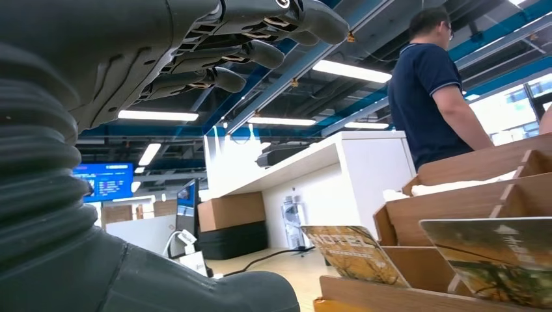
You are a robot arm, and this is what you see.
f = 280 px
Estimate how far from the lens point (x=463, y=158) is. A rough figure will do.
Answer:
10 in
